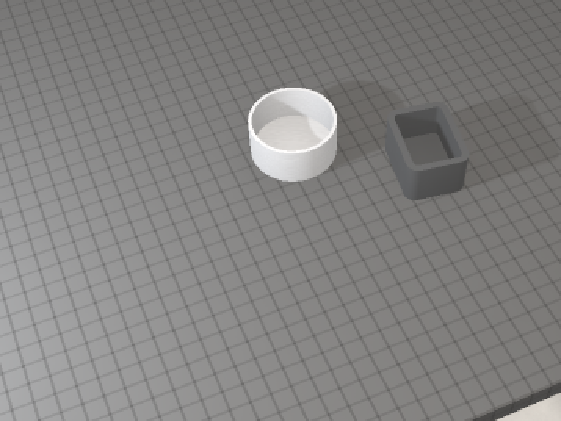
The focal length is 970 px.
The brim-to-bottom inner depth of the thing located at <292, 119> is 4.1 centimetres.
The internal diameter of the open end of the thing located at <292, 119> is 8.7 centimetres.
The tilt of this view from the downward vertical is 37°.
